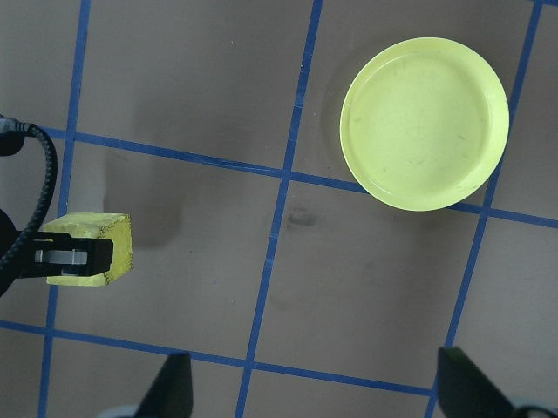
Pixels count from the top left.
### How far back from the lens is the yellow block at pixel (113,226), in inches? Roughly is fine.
15 in.

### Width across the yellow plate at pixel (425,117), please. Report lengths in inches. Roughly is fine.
7 in.

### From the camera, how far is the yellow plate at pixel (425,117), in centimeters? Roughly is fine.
45 cm.

